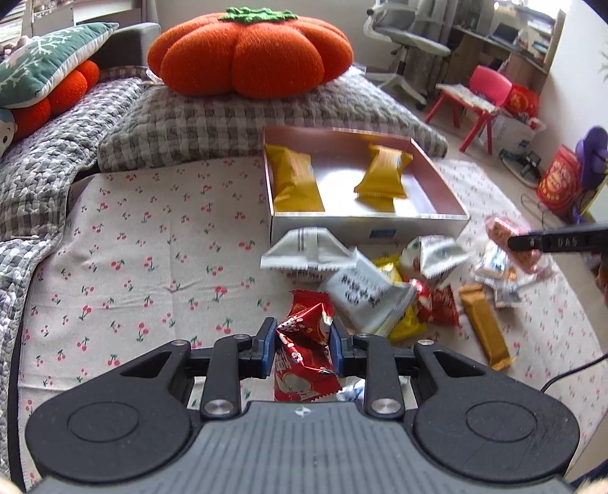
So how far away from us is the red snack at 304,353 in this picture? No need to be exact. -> The depth is 13 cm.
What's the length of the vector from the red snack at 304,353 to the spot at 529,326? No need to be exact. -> approx 33 cm
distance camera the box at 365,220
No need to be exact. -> Estimated at 29 cm.
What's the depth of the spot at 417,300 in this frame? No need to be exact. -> 24 cm from the camera.
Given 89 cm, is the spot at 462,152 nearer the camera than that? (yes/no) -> no
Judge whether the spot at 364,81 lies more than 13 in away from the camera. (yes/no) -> yes
